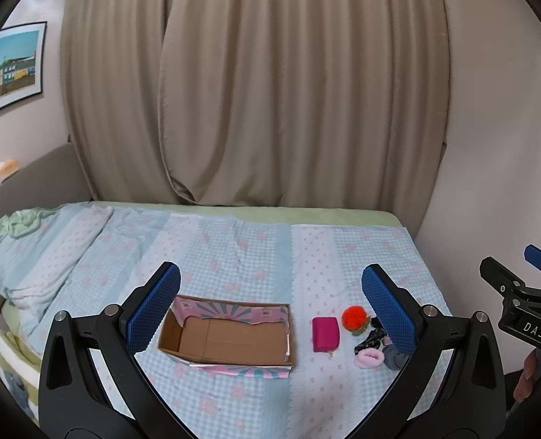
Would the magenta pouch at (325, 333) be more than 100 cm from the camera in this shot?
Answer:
No.
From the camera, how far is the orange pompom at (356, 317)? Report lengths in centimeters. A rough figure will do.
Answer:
About 51 cm.
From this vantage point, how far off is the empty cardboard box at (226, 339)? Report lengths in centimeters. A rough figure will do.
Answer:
About 52 cm.
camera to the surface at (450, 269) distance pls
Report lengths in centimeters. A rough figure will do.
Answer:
About 68 cm.
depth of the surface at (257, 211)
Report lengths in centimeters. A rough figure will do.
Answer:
About 103 cm.
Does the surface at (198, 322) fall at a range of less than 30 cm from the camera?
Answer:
No.
